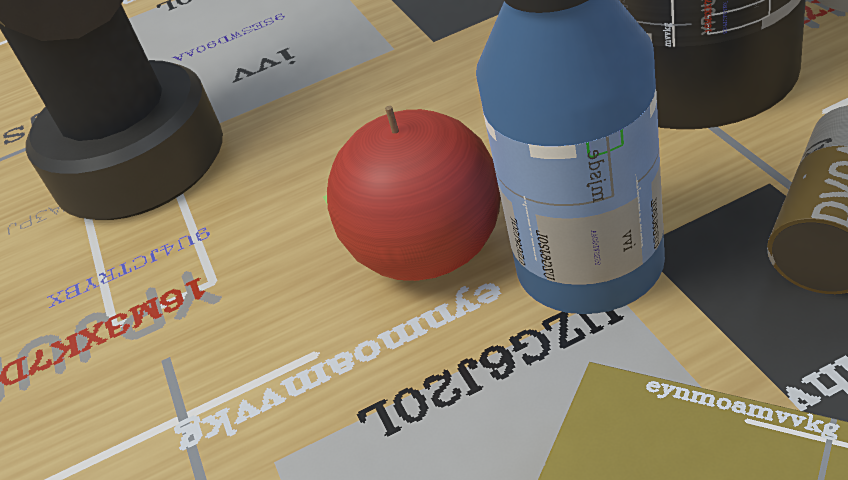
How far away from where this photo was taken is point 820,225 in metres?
0.286

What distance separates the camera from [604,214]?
0.951 ft

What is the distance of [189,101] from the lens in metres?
0.416

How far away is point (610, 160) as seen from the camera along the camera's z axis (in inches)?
10.89

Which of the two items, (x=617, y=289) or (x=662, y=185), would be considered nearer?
(x=617, y=289)

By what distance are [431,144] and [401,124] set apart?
0.015 m

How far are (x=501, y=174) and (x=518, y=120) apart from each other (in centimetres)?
3.1

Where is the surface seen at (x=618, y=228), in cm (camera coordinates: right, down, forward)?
(6.2, -0.4, 29.6)

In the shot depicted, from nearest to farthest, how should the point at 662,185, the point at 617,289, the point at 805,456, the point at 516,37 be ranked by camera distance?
the point at 805,456, the point at 516,37, the point at 617,289, the point at 662,185

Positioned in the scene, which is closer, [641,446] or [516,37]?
[641,446]

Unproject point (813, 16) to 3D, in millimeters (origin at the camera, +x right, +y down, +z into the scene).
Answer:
(177, -101, 420)

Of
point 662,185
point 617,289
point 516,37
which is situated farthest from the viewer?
point 662,185

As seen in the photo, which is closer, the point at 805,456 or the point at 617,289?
the point at 805,456

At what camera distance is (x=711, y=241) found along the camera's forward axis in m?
0.333

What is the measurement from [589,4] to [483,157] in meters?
0.081

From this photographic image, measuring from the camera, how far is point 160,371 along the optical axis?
345mm

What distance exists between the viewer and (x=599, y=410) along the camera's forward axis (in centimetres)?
24.7

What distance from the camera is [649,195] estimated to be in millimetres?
297

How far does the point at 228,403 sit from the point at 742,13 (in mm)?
236

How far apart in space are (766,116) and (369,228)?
6.91 inches

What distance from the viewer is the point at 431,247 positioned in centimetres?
31.7

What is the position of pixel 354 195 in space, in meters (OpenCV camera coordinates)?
(-0.024, -0.015, 0.317)

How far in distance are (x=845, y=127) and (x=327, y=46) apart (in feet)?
0.897
